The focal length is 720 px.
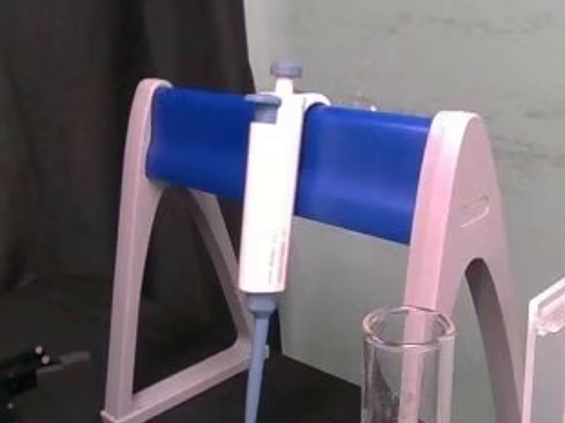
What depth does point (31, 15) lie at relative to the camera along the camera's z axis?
0.832 metres

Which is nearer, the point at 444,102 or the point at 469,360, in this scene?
the point at 444,102

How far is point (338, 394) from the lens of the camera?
0.628 m

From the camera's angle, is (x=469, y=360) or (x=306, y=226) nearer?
(x=469, y=360)

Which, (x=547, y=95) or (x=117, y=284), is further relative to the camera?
(x=547, y=95)

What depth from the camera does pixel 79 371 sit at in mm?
693

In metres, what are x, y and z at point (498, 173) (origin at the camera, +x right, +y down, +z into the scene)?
(0.248, -0.044, 0.806)

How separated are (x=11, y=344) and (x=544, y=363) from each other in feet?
1.917

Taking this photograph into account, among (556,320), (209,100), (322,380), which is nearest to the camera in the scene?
(556,320)

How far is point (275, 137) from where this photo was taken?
41.8cm

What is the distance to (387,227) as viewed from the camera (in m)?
0.397

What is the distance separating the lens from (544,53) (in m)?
0.727

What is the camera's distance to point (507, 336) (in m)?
0.432

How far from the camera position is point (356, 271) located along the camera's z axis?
1.008m

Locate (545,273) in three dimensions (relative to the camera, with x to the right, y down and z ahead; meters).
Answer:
(0.305, 0.072, 0.805)

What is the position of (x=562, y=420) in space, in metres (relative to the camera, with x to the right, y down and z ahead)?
(0.149, 0.111, 0.367)

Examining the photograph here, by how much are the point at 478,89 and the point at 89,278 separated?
0.521 meters

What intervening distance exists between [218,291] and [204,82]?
12.33 inches

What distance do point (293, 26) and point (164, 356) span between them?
0.480 meters

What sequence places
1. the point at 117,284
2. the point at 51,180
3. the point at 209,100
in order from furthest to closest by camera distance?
the point at 51,180 > the point at 117,284 > the point at 209,100

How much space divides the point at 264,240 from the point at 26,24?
0.539m

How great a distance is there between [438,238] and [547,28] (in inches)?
17.82

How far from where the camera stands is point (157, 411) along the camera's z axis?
2.032ft
